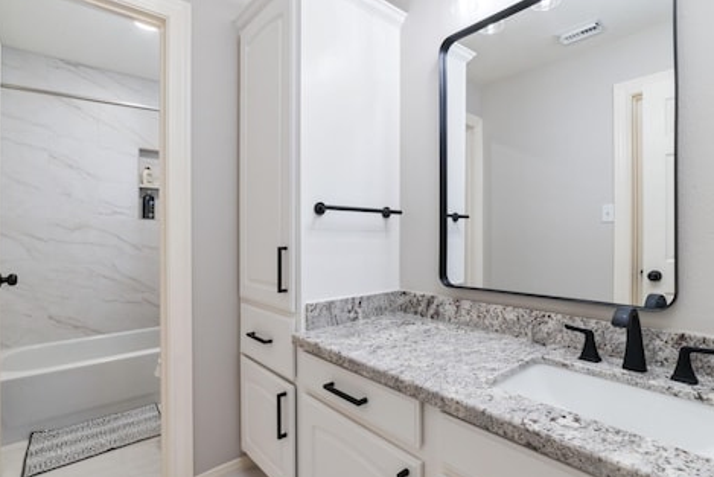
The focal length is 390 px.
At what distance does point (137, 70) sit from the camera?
3.10m

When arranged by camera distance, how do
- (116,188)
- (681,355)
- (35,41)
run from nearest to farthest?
(681,355)
(35,41)
(116,188)

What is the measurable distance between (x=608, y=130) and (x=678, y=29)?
28 centimetres

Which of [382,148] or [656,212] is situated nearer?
[656,212]

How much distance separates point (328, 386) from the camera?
4.00 feet

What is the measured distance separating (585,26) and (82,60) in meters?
3.28

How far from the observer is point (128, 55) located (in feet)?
9.21

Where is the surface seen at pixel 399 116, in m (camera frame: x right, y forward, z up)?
(0.20, 1.78, 0.56)

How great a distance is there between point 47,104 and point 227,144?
2035 millimetres

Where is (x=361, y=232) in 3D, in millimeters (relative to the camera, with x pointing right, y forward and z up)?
(21, 1647, 25)

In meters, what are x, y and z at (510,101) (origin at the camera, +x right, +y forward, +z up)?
(0.57, 1.42, 0.50)

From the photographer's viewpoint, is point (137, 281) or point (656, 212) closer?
point (656, 212)

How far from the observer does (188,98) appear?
5.60 ft

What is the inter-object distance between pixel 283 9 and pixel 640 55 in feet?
4.00

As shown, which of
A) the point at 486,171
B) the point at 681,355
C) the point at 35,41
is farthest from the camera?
the point at 35,41

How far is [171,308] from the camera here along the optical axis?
66.4 inches

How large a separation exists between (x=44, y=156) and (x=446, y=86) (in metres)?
2.96

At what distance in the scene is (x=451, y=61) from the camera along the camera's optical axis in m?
1.59

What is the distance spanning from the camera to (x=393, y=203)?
1761 millimetres

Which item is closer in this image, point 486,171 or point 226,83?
point 486,171

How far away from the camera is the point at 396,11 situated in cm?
173

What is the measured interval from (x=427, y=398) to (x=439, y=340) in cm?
41

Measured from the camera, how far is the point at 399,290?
1784mm
